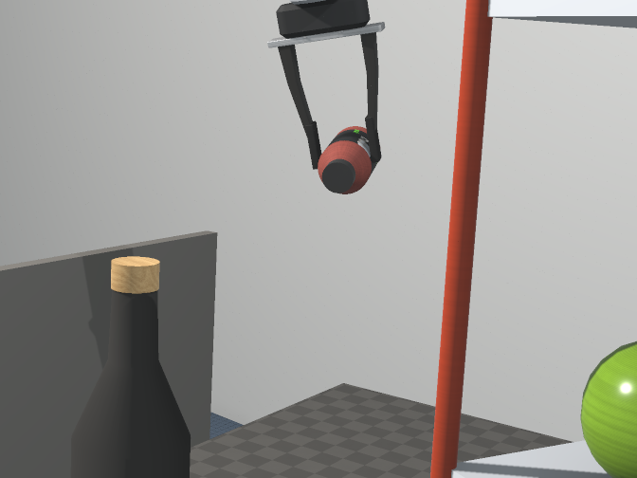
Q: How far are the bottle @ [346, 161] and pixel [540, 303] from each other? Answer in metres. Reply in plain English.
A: Going straight from the bottle @ [346, 161] to pixel [540, 303] covers 2.00 meters.
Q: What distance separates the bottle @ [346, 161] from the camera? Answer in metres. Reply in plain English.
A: The image puts the bottle @ [346, 161] at a depth of 1.00 meters.
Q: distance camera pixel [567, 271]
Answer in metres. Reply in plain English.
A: Pixel [567, 271] has a depth from the camera of 2.83 meters.
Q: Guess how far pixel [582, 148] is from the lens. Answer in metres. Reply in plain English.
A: The z-distance from the camera to pixel [582, 148] is 2.77 meters.
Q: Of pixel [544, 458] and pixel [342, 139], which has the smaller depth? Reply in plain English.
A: Checking pixel [544, 458] against pixel [342, 139], the one with less depth is pixel [544, 458].
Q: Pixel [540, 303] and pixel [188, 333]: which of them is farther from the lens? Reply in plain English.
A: Looking at pixel [540, 303] and pixel [188, 333], the one further back is pixel [540, 303].
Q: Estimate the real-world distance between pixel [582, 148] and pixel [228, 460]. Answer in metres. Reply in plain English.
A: Taking depth into account, pixel [582, 148] and pixel [228, 460] are 1.87 meters apart.
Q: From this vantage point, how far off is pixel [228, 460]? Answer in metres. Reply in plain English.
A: From the lens, pixel [228, 460] is about 1.14 meters away.
